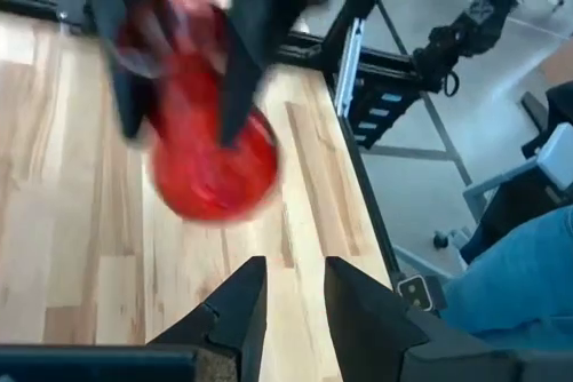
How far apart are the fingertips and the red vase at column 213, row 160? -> approximately 0.075 m
